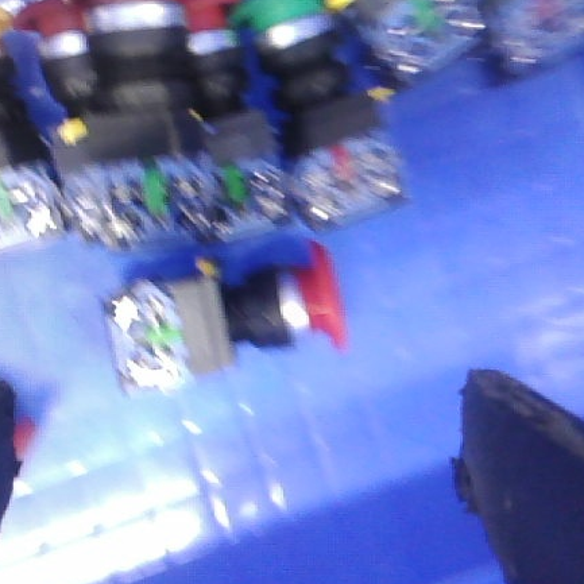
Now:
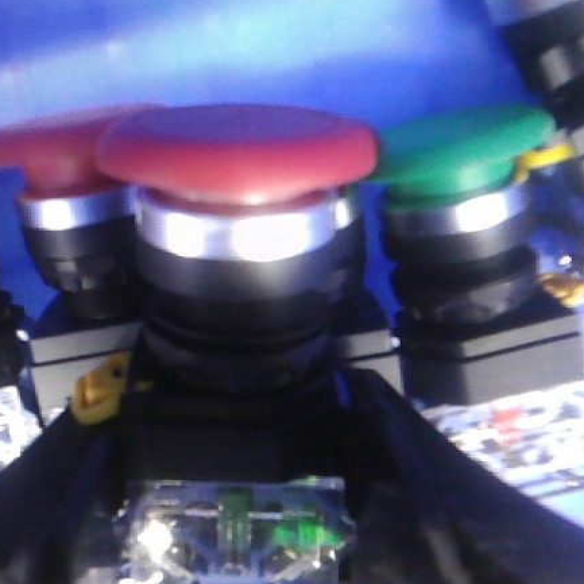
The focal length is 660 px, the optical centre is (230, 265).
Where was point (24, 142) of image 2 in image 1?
[39, 6]
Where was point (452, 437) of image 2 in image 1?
[312, 177]
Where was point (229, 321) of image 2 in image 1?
[152, 67]
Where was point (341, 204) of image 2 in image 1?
[223, 30]
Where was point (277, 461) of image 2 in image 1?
[184, 141]
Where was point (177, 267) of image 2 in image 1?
[122, 37]
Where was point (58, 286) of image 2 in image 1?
[63, 100]
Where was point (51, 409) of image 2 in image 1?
[64, 174]
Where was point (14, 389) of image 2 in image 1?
[41, 166]
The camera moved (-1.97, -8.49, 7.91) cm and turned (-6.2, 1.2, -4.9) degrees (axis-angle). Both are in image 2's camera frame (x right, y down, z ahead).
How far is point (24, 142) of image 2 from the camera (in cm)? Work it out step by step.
Same point in image 1: (39, 6)
Lens distortion: small
With the camera's turn undone = (39, 6) rotated by (6.2, -1.2, 4.9) degrees = (41, -100)
Disparity in y = -100 - 142 = -242 px
Pixels from centre = -100 - 265 = -365 px
Depth = (focal length · move down - pixels from centre · move ahead) / disparity = (660 · (-8.49) - (-365) · 7.91) / (-242) = (-5603.4 - (-2887.15)) / (-242) = -2716.25 / (-242) = 11.2 cm
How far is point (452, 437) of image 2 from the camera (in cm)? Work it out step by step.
Same point in image 1: (312, 177)
Lens distortion: small
With the camera's turn undone = (312, 177) rotated by (6.2, -1.2, 4.9) degrees = (310, 110)
Disparity in y = 110 - 437 = -327 px
Pixels from centre = 110 - 265 = -155 px
Depth = (focal length · move down - pixels from centre · move ahead) / disparity = (660 · (-8.49) - (-155) · 7.91) / (-327) = (-5603.4 - (-1226.05)) / (-327) = -4377.35 / (-327) = 13.4 cm
